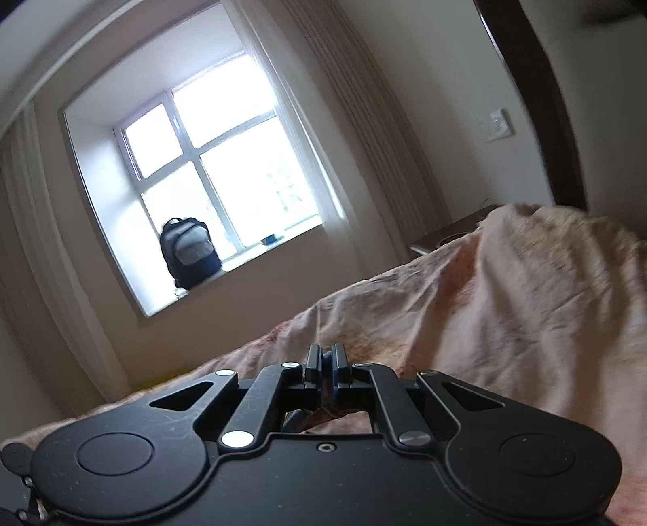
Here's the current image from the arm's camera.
Estimate depth: the spot at pixel [500, 289].
approx. 0.31 meters
the depth at the spot at pixel [242, 249]?
approx. 2.16 meters
Which of the spot at pixel [549, 270] and the spot at pixel [153, 218] is at the front, depth-wise?
the spot at pixel [549, 270]
Estimate the camera's range to the spot at pixel [382, 371].
approx. 0.10 meters
0.7 meters: is the spot at pixel [458, 192] farther than that from the camera? (Y/N)
Y
distance camera the spot at pixel [189, 196]
approx. 2.14 meters
how far is it the spot at pixel [153, 218] to the spot at pixel [549, 270]
approx. 2.56 meters
Could you work out the distance between the spot at pixel [382, 371] and the spot at pixel [242, 249]?
approx. 2.19 meters
